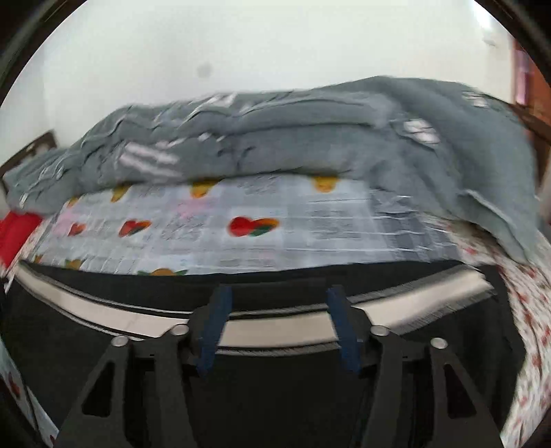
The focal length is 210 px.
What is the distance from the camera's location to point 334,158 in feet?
1.14

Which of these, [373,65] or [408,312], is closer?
[408,312]

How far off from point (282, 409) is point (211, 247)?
0.772ft

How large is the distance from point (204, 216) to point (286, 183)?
163 mm

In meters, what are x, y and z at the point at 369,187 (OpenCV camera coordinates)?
(0.168, -0.090, 0.367)

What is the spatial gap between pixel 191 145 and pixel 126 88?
1.985 ft

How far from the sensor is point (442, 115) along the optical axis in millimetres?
298

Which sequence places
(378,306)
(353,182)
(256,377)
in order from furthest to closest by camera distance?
(353,182) > (378,306) > (256,377)

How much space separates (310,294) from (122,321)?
220mm

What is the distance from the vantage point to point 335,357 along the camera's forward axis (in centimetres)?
15.7

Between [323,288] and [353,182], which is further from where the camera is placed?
[353,182]

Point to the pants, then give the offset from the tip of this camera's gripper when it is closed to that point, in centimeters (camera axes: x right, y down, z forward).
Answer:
(276, 396), offset (-0.4, 9.4, 0.7)

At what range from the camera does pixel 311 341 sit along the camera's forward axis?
0.557 ft

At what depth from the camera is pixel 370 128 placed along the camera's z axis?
0.31 m

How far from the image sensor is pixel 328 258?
27.0 cm

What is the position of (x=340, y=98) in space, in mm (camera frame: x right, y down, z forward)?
(105, -238, 304)

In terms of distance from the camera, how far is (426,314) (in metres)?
0.16

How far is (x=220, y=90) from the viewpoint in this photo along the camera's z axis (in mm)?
559
